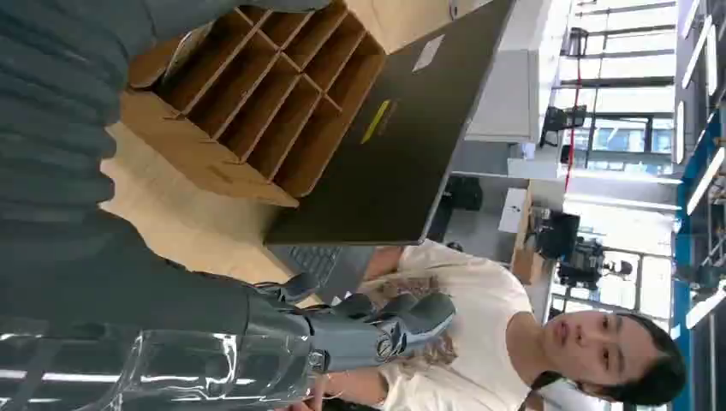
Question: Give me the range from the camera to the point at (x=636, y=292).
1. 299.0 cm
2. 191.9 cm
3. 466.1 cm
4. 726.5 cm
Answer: 3.

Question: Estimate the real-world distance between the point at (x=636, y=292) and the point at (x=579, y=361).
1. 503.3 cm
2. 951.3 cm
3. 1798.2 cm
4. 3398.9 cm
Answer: 1.

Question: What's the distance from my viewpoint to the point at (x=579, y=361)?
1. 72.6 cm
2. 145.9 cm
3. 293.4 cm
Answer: 1.

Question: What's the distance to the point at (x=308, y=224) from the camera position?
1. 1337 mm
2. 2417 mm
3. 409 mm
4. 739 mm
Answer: 3.

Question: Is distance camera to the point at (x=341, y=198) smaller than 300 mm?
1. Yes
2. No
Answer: 2.

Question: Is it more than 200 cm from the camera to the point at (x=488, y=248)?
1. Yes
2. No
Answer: 1.

